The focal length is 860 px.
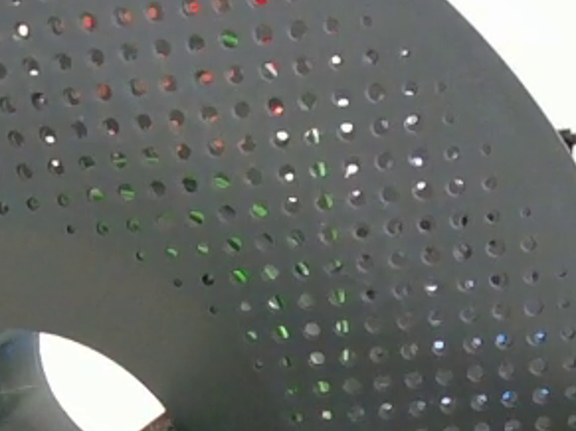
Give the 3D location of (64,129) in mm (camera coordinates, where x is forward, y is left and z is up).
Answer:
(126, 30, 11)

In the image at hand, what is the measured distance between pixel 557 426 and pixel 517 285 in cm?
2.3

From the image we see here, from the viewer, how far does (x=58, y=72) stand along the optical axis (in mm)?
124

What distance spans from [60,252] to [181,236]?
0.72 inches

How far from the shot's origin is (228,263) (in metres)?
0.128

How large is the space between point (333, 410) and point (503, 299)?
0.031 meters

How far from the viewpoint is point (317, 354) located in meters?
0.129

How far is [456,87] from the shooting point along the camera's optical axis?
11.7cm

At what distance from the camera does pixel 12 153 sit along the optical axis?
129 millimetres

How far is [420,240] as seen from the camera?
122 mm

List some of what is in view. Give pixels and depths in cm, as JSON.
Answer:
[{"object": "perforated grey flange", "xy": [165, 174], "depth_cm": 12.6}]

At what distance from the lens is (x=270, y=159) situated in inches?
4.85

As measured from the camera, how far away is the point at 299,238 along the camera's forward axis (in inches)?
5.00

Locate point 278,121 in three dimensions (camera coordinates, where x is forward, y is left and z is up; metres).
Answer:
(0.121, 0.001, 0.013)
